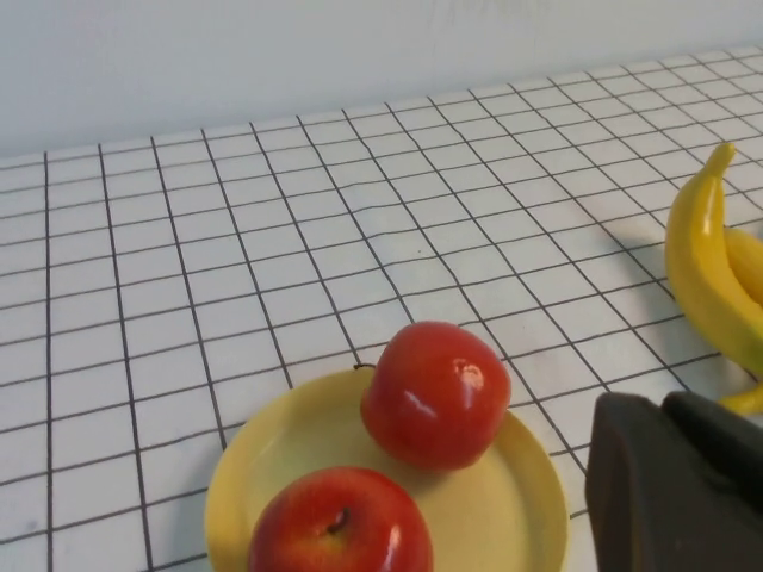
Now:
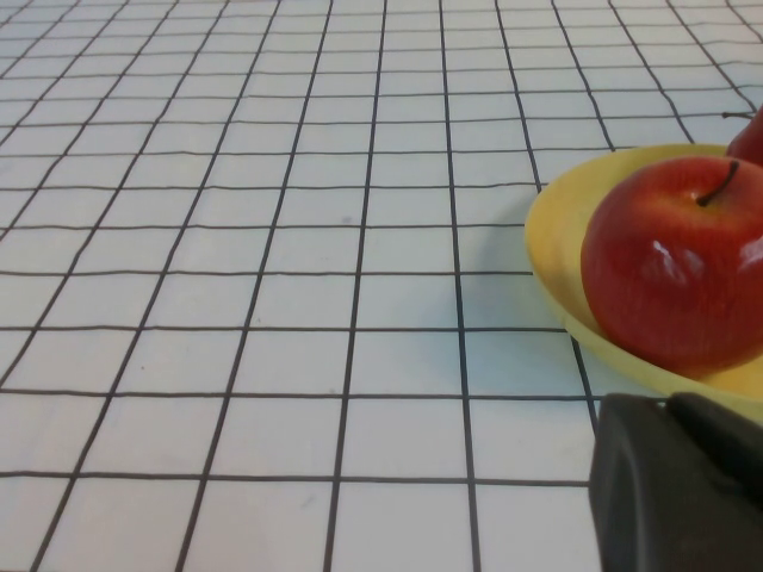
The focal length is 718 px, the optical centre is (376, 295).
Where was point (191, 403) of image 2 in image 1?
out of view
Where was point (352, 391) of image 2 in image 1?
out of view
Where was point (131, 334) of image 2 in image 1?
out of view
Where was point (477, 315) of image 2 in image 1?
out of view
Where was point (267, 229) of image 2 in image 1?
out of view
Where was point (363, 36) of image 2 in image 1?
[27, 246]
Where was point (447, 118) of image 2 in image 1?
[126, 354]
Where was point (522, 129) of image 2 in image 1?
[201, 355]
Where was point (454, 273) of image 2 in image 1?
out of view
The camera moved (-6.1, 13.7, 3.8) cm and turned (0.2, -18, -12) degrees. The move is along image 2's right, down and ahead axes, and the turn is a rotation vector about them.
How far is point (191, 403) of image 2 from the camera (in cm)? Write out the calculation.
Same point in image 1: out of view, so can't triangulate
Depth ≈ 29.4 cm
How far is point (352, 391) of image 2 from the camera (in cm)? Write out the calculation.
Same point in image 1: out of view, so can't triangulate
Depth ≈ 29.3 cm
